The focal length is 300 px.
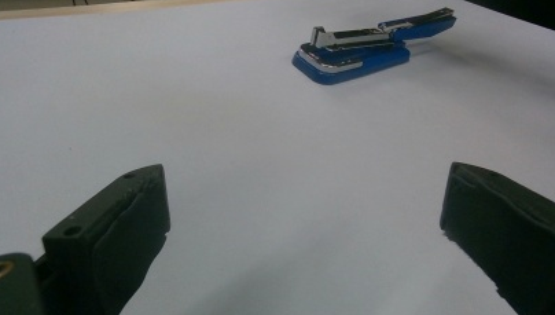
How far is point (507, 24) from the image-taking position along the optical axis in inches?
18.71

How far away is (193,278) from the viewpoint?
140 mm

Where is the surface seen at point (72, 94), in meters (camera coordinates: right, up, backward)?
(-0.159, 0.049, -0.227)

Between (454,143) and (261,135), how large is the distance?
0.15 m

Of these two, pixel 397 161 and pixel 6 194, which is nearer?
pixel 6 194

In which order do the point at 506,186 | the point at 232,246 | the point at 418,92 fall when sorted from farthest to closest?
the point at 418,92 → the point at 232,246 → the point at 506,186

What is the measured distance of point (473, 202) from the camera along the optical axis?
0.260 feet

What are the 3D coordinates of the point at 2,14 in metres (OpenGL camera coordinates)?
(-0.331, 0.172, -0.355)

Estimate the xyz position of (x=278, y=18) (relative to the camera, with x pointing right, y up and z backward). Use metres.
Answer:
(0.001, 0.180, -0.385)

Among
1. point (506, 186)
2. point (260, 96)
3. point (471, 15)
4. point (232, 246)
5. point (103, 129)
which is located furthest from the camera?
point (471, 15)

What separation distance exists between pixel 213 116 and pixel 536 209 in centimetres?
19.8

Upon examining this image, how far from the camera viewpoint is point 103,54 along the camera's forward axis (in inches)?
10.79

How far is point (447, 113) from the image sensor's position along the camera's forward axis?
0.27 m

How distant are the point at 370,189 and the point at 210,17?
0.969 feet

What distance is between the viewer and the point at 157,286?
135 millimetres

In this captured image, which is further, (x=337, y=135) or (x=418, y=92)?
(x=418, y=92)

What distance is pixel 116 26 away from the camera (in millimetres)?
318

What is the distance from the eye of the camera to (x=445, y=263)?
0.526ft

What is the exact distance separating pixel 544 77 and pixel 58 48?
52.0cm

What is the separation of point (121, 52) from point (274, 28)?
17.5cm

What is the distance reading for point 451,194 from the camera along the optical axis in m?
0.09

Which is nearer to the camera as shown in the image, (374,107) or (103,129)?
(103,129)

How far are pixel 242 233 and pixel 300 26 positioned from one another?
29.8 centimetres
